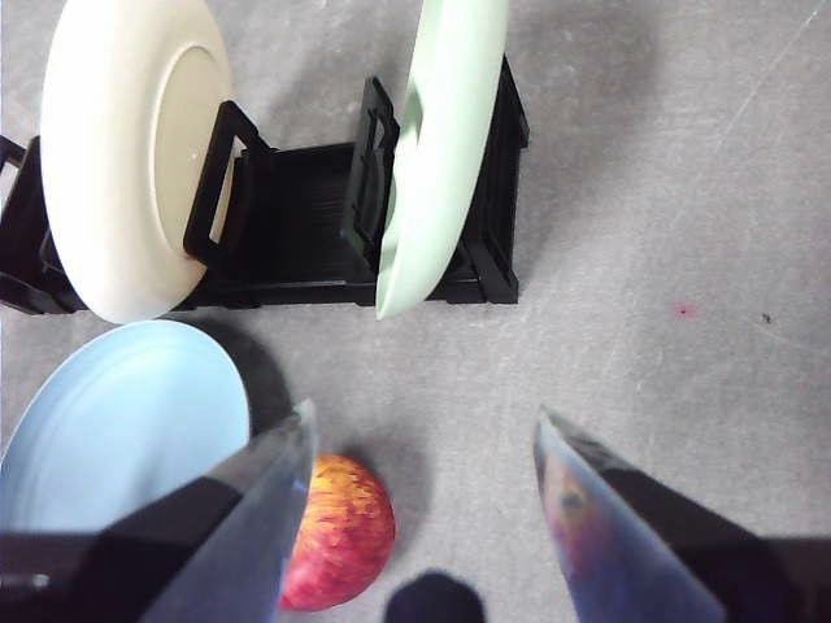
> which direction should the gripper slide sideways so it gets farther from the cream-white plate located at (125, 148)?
right
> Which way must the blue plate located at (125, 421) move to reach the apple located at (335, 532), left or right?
right
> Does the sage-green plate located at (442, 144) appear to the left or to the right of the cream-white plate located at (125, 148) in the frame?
right
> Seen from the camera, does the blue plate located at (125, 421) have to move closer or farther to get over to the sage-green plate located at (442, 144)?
closer
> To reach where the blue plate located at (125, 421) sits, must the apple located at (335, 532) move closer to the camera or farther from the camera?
farther
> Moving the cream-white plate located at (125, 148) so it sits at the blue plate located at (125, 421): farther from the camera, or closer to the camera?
farther
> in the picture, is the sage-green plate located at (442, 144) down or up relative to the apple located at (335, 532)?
up
